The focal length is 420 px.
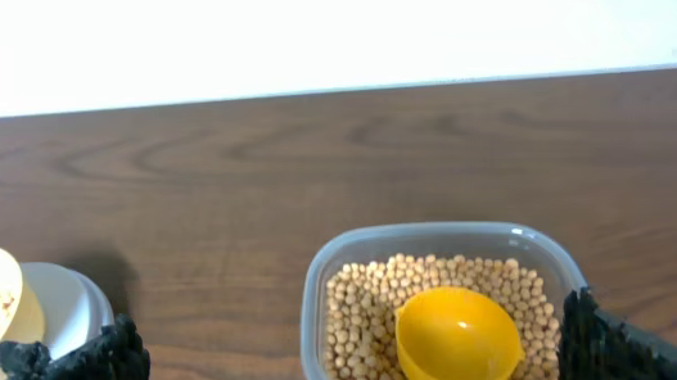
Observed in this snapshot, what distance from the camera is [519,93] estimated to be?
497 mm

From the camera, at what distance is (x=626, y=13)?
466 mm

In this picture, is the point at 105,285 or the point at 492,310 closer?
the point at 492,310

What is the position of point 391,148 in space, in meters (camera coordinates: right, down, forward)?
(0.056, -0.044, 0.443)

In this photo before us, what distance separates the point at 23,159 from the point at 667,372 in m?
0.60

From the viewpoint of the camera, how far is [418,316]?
0.24 m

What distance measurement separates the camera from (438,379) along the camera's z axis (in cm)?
22.1

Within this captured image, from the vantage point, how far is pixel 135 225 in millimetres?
396

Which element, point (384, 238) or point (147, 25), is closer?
point (384, 238)

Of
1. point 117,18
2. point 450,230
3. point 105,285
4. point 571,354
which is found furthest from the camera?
point 117,18

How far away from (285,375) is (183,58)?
1.249 feet

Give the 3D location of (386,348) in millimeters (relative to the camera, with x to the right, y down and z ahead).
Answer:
(29, 96, 249)

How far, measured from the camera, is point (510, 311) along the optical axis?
0.26 meters

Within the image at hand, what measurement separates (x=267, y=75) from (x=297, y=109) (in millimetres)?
56

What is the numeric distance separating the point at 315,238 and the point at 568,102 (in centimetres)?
33.7

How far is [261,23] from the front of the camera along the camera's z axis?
18.33 inches

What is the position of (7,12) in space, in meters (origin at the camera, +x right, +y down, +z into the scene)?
(-0.357, -0.192, 0.452)

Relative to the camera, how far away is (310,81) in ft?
1.70

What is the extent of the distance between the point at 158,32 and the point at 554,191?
44.7 centimetres

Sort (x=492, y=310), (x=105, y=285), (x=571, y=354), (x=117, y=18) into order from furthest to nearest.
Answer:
(x=117, y=18), (x=105, y=285), (x=492, y=310), (x=571, y=354)

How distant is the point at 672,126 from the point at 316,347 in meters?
0.45

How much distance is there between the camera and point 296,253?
0.36 metres

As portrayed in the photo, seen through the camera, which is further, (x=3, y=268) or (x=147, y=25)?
(x=147, y=25)
